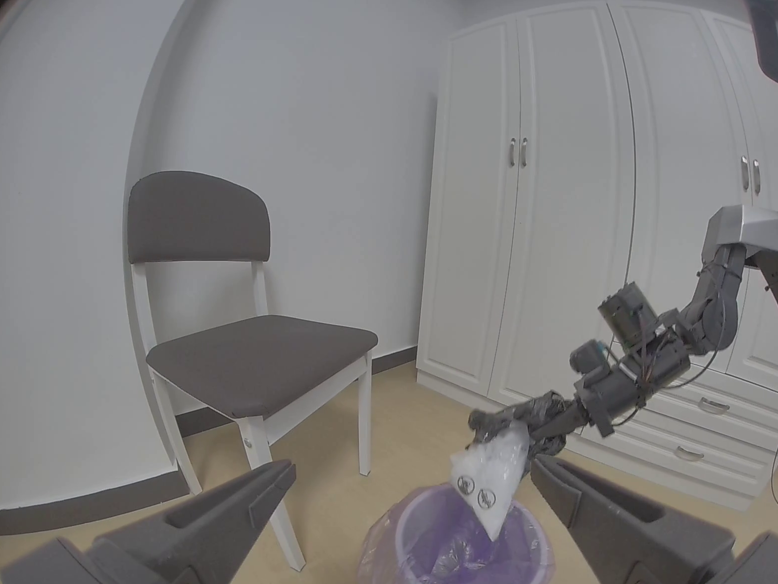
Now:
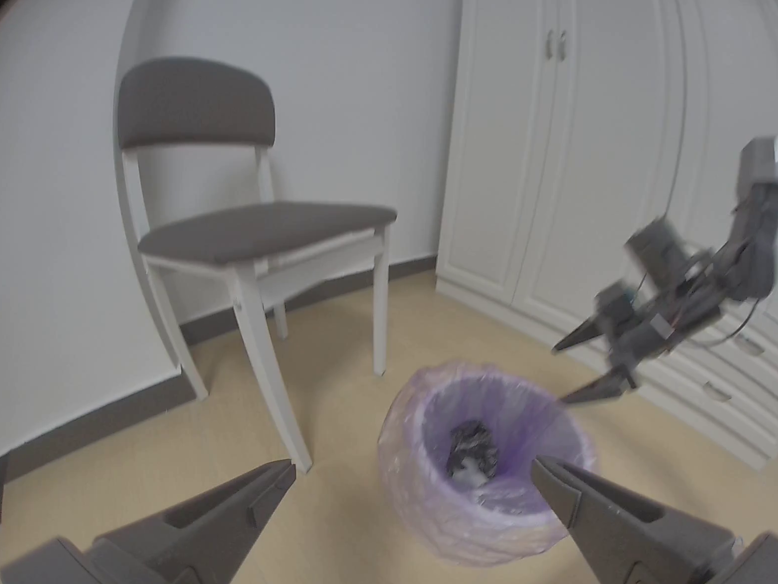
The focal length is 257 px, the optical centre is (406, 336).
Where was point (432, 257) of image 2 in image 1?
[412, 349]
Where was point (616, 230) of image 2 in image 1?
[576, 321]
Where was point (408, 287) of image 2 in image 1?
[390, 380]
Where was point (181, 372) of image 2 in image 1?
[178, 469]
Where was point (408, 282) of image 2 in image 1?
[390, 375]
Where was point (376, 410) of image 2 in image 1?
[363, 510]
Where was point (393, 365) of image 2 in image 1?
[378, 464]
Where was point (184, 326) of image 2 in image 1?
[179, 418]
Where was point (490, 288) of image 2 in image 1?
[467, 382]
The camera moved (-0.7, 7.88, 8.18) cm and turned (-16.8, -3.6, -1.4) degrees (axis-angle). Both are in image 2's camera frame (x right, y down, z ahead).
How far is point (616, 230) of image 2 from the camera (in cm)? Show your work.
Same point in image 1: (576, 321)
Lens distortion: too large to triangulate
Depth ~ 59.6 cm
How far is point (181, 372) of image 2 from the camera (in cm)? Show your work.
Same point in image 1: (178, 469)
Lens distortion: too large to triangulate
Depth ~ 50.3 cm
